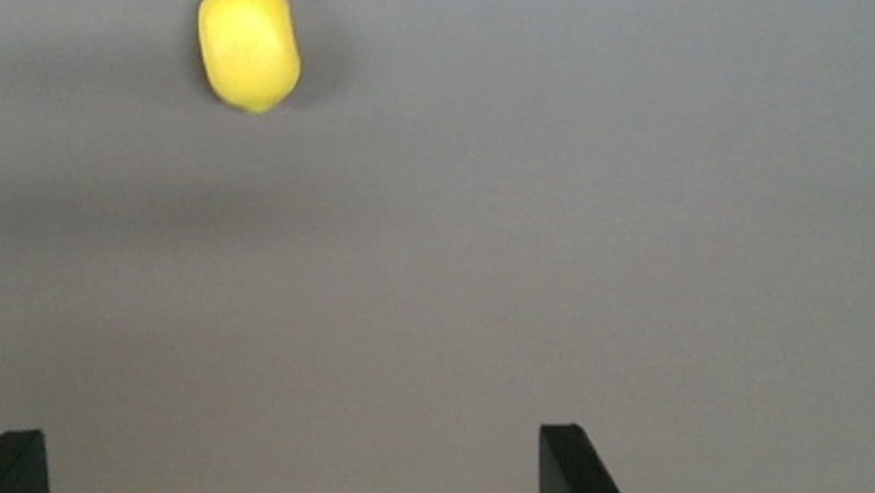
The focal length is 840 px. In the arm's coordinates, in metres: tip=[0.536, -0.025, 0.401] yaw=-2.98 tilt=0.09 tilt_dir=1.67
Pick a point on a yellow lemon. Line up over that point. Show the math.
Yellow lemon: pixel (251, 59)
Spot straight below the gripper: (332, 97)
Offset right in the image ≈ -0.046 m
Offset up in the image ≈ 0.033 m
Image right, in the arm's axes = (cos(yaw), sin(yaw)) = (cos(-2.98), sin(-2.98)) = (-0.987, -0.161)
Image up, in the arm's axes = (-sin(yaw), cos(yaw)) = (0.161, -0.987)
Move = offset right × image right + offset up × image up = -0.046 × (-0.987, -0.161) + 0.033 × (0.161, -0.987) = (0.051, -0.025) m
Target = tip + move = (0.536, -0.025) + (0.051, -0.025) = (0.587, -0.050) m
Distance to move = √(0.051² + (-0.025)²) = 0.057 m
Already lined up (within 0.02 m)? 0.057 ≥ 0.02, so no
